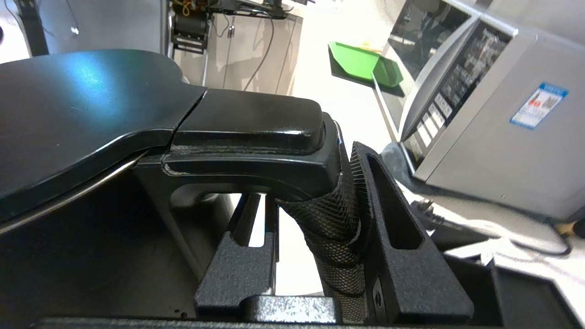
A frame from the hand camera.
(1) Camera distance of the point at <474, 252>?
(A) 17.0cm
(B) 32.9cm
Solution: B
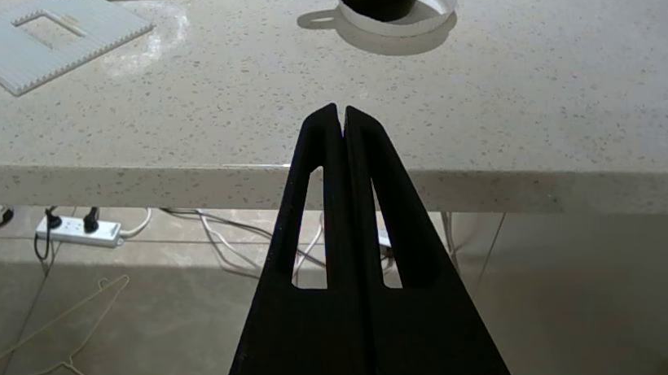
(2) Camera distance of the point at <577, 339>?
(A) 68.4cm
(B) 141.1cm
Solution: A
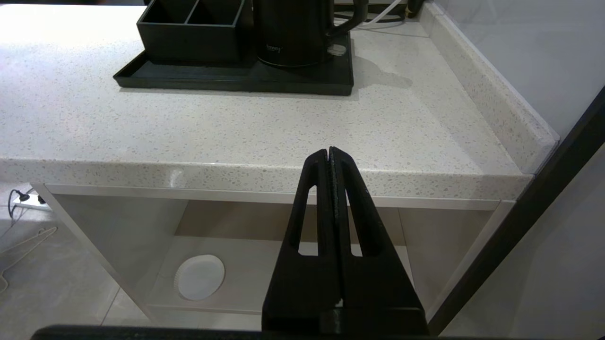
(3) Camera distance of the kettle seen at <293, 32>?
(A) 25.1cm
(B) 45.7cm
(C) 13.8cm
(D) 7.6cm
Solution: B
